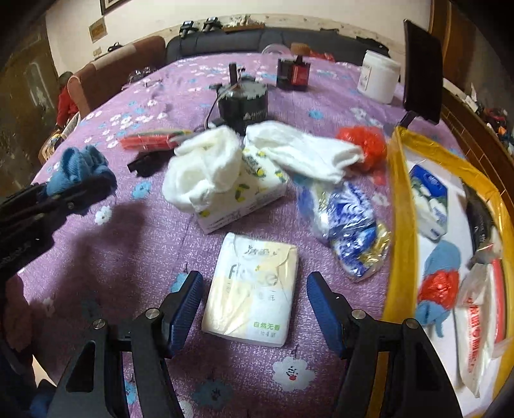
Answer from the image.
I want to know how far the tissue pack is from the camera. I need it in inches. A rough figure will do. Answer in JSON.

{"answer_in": 4}

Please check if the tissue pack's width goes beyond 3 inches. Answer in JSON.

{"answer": false}

